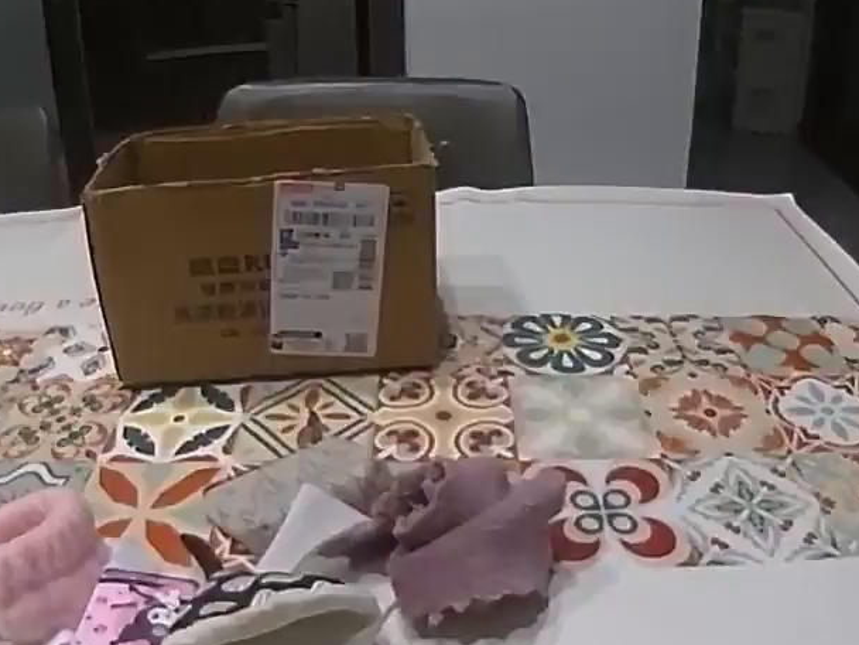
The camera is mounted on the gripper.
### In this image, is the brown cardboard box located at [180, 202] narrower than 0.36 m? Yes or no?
Yes

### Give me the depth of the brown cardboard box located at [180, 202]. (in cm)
I'd estimate 52.3 cm.

